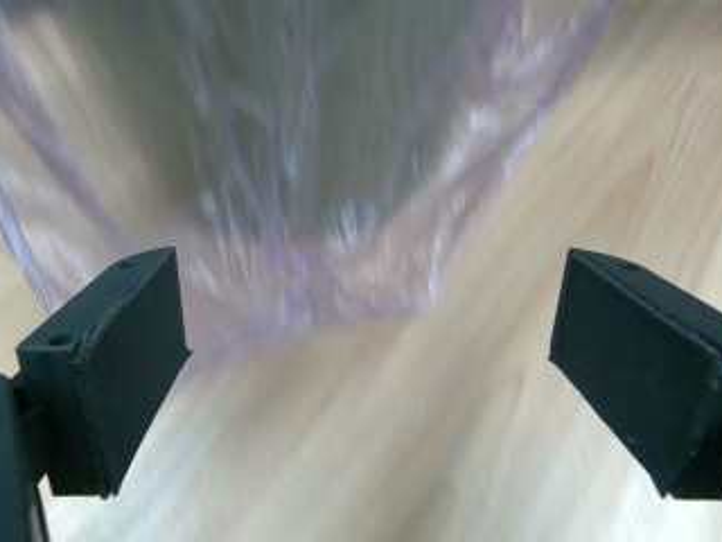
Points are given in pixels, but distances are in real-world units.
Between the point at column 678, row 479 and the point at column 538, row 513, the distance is 9.6 centimeters.
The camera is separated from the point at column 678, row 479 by 7.2 centimeters.
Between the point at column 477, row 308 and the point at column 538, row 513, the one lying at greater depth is the point at column 477, row 308.
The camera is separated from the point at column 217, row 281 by 21.5 centimeters.
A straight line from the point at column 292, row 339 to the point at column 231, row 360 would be 2.5 centimeters long.
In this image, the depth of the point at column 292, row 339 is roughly 19.7 centimeters.
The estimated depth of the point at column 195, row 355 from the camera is 19.3 centimeters.
